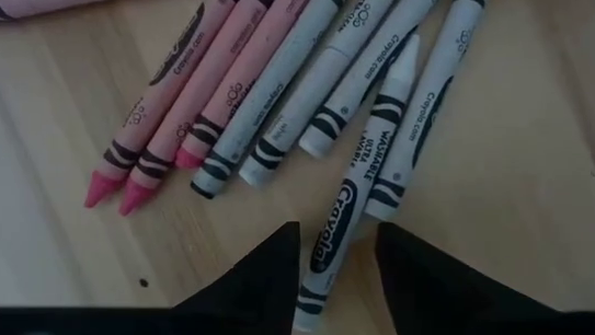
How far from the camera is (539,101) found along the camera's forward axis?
90 mm

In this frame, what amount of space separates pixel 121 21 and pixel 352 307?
10.2 cm

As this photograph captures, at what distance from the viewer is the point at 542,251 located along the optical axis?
9.2 cm

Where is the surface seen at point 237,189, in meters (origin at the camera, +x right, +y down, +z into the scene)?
(-0.017, 0.006, 0.100)

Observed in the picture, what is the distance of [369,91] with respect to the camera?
0.09m

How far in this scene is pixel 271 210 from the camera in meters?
0.10

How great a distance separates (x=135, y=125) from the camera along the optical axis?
98 mm

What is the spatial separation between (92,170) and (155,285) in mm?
38

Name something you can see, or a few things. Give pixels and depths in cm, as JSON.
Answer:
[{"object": "crayon", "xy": [336, 235], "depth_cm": 9.2}]

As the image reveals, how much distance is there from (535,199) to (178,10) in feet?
0.36

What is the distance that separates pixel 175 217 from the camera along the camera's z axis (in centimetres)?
10.1

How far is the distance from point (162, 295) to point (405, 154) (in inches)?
3.12

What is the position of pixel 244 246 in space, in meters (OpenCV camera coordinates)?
(-0.015, 0.022, 0.100)

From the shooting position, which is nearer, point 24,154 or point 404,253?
point 404,253

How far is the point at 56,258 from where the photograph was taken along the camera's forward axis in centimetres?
10.6

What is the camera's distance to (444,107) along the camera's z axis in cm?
9.3
